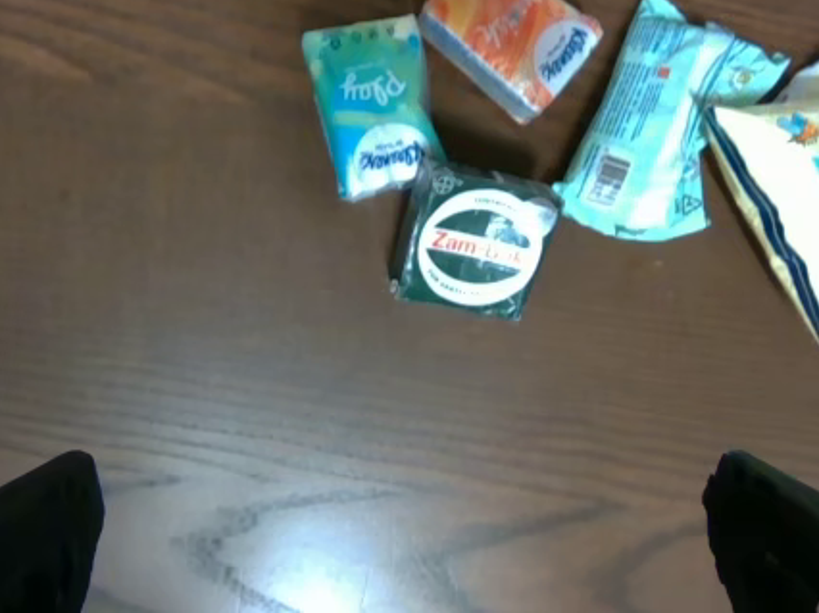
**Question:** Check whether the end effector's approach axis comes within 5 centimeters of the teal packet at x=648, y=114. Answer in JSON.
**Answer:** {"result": false}

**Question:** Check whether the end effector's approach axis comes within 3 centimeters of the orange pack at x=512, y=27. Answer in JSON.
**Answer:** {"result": false}

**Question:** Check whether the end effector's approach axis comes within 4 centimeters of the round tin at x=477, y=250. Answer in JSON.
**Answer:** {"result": false}

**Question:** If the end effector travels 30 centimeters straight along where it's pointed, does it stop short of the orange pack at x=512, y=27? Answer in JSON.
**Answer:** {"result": false}

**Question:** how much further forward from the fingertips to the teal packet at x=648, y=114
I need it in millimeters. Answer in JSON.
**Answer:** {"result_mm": 224}

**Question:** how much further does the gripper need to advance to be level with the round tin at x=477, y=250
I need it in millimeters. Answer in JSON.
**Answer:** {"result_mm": 182}

